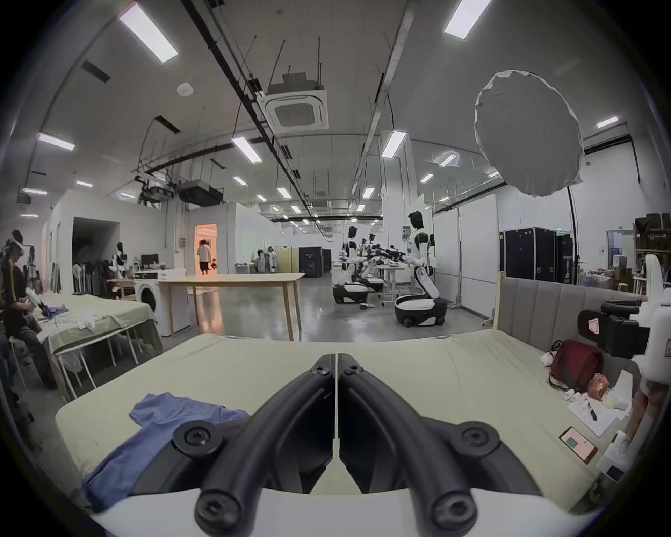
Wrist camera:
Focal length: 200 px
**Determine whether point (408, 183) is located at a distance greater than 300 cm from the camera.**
Yes

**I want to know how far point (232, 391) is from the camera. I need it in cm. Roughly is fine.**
~58 cm

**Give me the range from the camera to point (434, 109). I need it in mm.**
~3894 mm

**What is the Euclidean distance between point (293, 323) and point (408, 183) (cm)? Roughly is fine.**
~537 cm

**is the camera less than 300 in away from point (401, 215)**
Yes

